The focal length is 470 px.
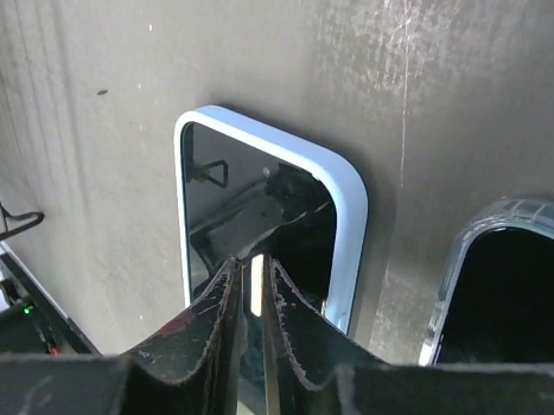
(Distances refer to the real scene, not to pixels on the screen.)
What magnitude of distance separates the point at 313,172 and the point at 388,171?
1.9cm

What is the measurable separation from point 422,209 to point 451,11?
4.7 centimetres

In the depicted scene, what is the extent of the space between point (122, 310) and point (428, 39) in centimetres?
26.6

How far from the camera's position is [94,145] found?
9.57 inches

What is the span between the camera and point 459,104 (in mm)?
103

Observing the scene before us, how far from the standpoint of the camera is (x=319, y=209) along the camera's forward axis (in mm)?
128

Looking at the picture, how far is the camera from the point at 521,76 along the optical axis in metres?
0.092

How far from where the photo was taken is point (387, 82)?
0.113 m

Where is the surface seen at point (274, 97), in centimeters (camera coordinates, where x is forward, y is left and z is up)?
(14.1, 0.1, 3.3)

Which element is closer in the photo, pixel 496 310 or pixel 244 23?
pixel 496 310

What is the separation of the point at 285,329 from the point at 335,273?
45 millimetres

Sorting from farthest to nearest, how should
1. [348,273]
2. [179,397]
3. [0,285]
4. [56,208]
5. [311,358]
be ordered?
1. [0,285]
2. [56,208]
3. [348,273]
4. [311,358]
5. [179,397]

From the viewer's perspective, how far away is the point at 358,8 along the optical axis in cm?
11.0

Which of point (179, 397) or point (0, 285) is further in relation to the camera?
point (0, 285)

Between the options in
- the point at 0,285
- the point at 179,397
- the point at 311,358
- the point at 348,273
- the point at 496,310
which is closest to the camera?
the point at 179,397

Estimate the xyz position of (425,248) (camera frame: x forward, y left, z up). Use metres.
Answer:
(0.122, -0.039, -0.011)

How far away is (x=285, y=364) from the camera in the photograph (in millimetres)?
73

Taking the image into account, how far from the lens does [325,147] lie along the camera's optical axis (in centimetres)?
13.4

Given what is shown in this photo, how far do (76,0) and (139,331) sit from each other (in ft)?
0.646

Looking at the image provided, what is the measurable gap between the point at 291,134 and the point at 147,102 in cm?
8.3

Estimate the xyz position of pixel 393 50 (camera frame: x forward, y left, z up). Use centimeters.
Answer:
(10.8, -2.7, 3.7)

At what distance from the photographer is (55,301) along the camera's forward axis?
432 millimetres

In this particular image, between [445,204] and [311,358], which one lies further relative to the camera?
[445,204]
